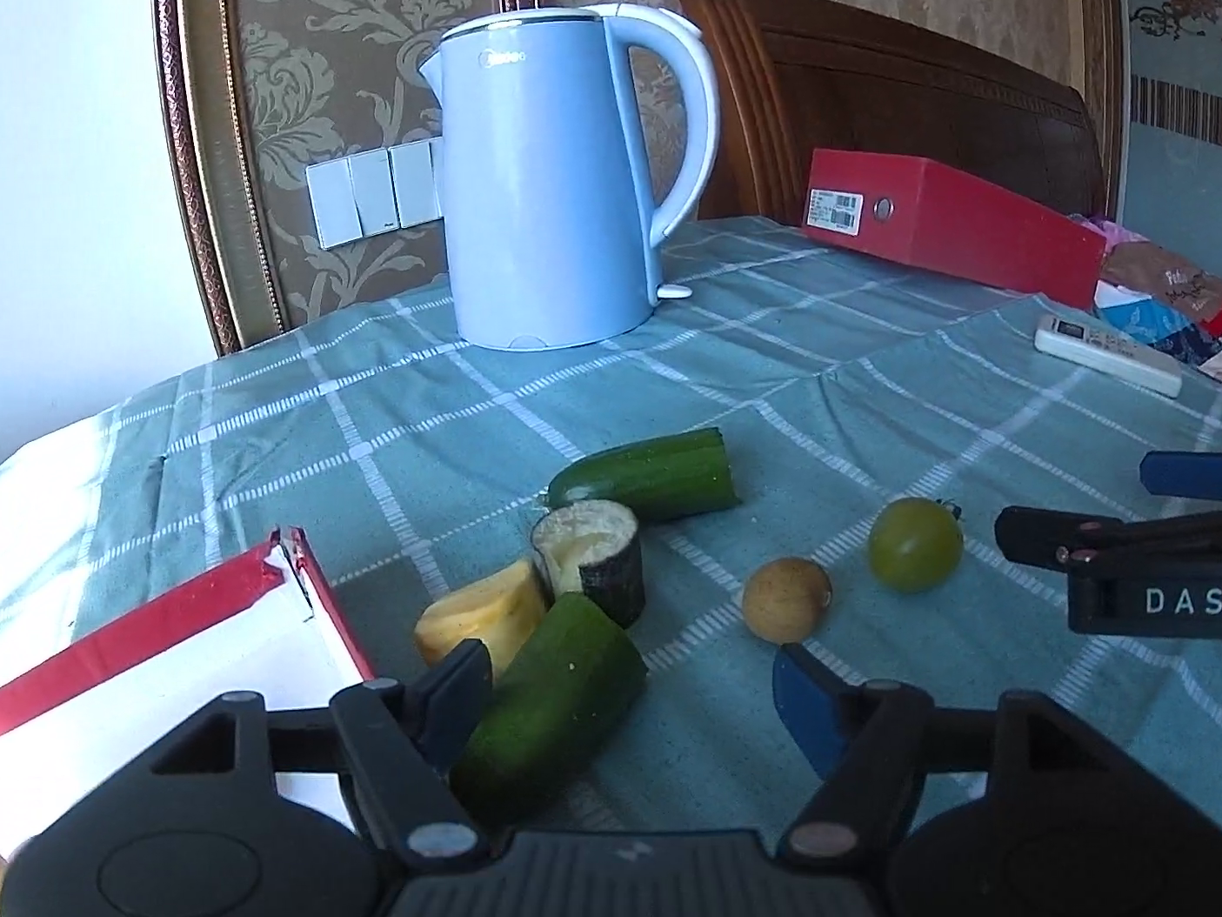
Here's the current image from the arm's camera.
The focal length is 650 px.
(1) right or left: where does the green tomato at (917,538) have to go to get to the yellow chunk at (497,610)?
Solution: left
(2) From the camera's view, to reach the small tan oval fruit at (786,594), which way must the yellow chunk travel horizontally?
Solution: right
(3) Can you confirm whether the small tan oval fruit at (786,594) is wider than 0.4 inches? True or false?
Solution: True
